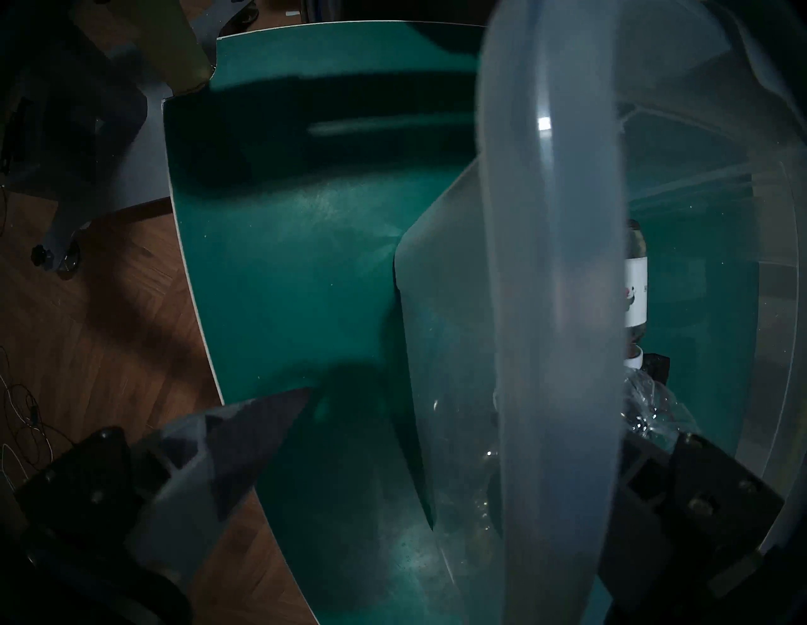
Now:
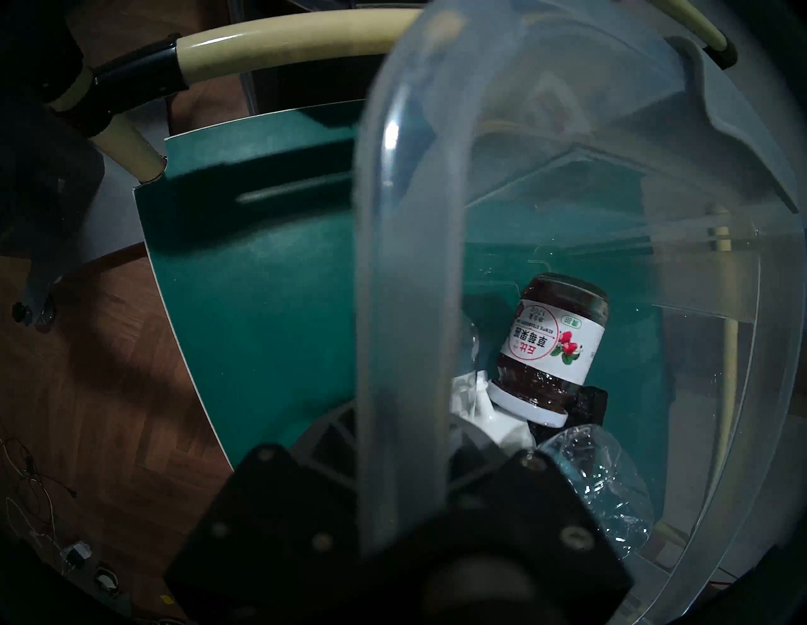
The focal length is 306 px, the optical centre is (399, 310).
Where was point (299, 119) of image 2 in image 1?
[409, 34]
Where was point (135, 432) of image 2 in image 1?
[151, 392]
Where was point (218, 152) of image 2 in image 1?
[291, 61]
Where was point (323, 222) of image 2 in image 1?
[427, 180]
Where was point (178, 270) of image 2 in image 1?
[212, 218]
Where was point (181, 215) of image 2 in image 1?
[225, 142]
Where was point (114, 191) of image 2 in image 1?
[155, 135]
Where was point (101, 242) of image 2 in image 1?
[137, 190]
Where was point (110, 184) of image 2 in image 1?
[151, 128]
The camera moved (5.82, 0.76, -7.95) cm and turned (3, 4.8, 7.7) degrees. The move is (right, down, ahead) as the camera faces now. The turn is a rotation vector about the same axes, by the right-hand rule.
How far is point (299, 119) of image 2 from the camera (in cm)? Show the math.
Same point in image 1: (409, 34)
Lens distortion: too large to triangulate
Depth by eye ~ 25.5 cm
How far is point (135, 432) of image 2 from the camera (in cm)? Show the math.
Same point in image 1: (151, 392)
Lens distortion: too large to triangulate
Depth by eye ~ 82.6 cm
